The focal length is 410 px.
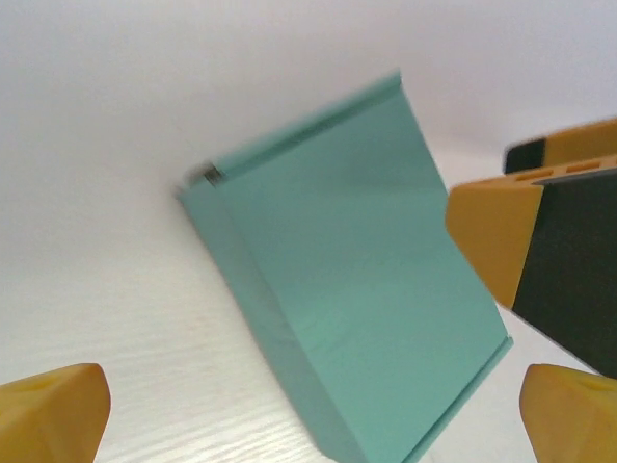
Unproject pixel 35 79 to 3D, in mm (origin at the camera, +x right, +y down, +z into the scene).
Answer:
(-101, -56, 150)

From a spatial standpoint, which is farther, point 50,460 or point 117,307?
point 117,307

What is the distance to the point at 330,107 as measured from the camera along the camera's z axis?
0.702 feet

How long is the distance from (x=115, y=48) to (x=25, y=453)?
15.0 cm

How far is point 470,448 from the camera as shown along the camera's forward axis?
0.253 metres

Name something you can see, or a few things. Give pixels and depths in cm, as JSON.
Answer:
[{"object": "box", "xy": [358, 296], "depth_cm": 16.3}]

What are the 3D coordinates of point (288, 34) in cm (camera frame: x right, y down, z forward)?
(-1.0, -9.9, 20.4)

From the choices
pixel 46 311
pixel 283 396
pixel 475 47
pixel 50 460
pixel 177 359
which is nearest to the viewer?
pixel 50 460

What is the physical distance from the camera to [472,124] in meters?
0.270

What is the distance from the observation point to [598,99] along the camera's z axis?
35.7 centimetres

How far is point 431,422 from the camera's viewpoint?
178 mm

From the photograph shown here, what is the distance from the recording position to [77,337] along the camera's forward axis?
0.499 feet

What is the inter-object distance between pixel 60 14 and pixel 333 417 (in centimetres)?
18.9

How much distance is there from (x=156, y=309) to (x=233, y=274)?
0.113 feet

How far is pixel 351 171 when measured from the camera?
0.165m

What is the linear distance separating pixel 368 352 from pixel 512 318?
0.547 feet

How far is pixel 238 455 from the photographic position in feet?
0.589

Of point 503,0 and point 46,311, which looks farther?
point 503,0
